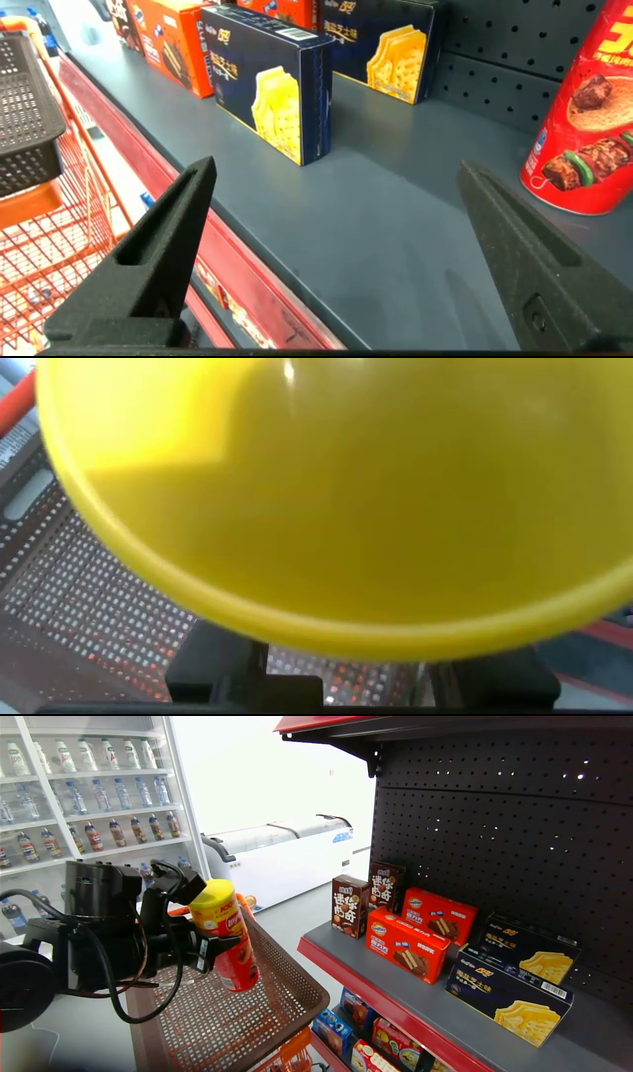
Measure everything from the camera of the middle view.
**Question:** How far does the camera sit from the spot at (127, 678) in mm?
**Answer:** 357 mm

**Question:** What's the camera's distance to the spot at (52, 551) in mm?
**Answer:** 408 mm

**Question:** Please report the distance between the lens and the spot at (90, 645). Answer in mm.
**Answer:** 371 mm

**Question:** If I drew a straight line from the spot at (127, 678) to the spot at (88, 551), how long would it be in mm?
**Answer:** 169 mm

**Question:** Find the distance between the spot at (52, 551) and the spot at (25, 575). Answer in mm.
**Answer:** 42 mm

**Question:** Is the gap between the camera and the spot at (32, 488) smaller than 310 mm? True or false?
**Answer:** false

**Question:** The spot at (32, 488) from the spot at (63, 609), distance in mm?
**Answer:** 161 mm

